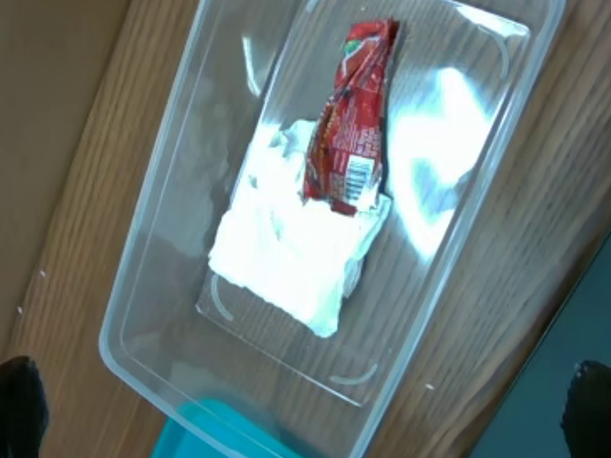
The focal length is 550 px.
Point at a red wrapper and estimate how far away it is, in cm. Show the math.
Location: (343, 176)
Edges: (338, 212), (365, 21)
Size in pixels = sqrt((365 - 338)^2 + (212 - 21)^2) = 193 px
Real size: about 13.0 cm
Distance from the camera = focal length * real size / size in pixels = 550 * 13.0 / 193 = 37.0 cm
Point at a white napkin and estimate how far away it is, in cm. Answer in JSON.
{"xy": [291, 249], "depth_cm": 39.0}
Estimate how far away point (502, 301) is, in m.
0.360
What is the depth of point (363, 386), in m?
0.402
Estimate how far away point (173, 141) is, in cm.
33.8
